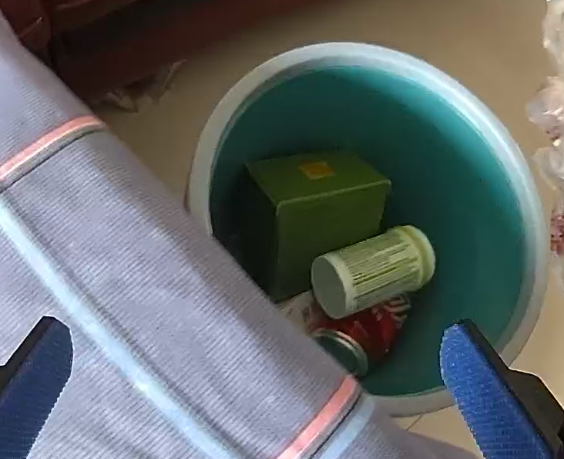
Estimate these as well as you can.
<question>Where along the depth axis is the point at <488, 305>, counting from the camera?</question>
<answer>0.300 m</answer>
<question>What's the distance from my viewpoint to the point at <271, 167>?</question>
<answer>0.349 m</answer>
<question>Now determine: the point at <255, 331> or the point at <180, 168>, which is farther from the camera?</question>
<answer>The point at <180, 168></answer>
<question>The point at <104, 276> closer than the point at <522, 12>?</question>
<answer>Yep</answer>
